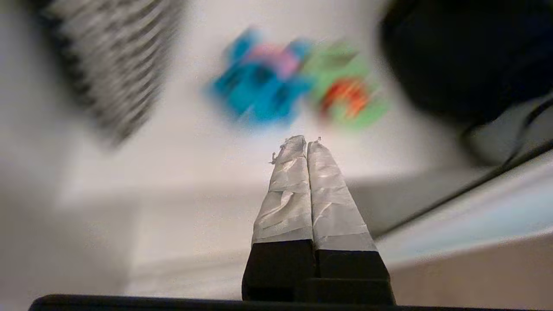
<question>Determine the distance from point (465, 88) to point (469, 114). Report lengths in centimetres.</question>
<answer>5.0 cm</answer>
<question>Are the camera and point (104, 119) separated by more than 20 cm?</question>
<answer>yes</answer>
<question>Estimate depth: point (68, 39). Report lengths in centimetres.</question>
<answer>24.1 cm</answer>
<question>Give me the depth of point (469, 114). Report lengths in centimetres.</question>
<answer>54.0 cm</answer>
